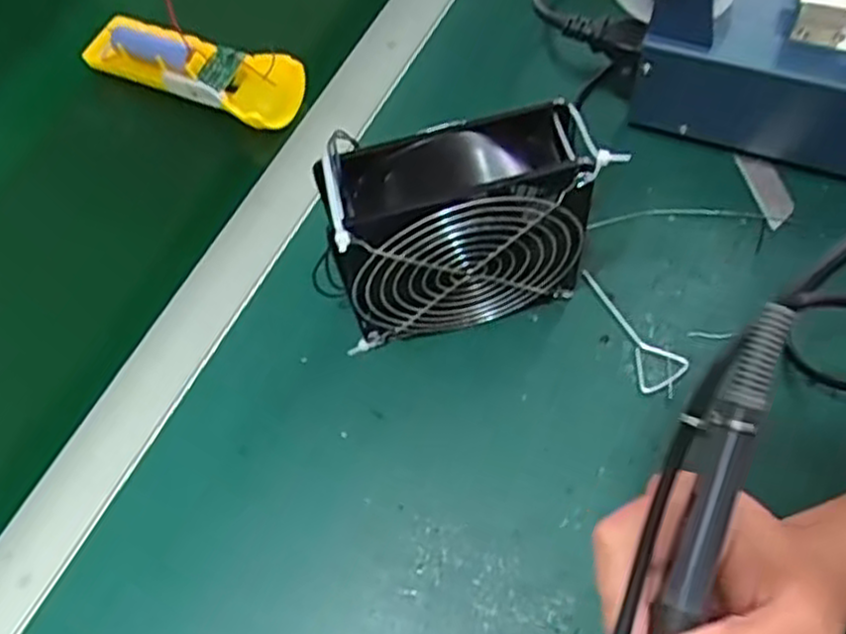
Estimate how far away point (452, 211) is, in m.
0.358
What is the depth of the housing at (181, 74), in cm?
52.4
